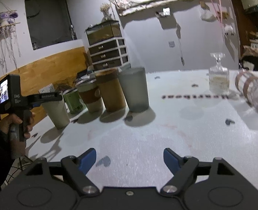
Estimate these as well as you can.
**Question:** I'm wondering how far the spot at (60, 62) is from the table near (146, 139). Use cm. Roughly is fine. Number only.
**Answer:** 132

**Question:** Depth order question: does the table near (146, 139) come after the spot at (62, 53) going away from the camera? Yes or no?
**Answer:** no

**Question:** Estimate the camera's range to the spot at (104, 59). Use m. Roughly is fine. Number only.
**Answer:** 1.26

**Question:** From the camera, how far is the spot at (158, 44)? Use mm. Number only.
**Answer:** 1209

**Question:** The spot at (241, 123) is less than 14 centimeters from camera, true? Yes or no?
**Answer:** no

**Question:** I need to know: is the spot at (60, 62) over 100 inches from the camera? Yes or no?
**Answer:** no

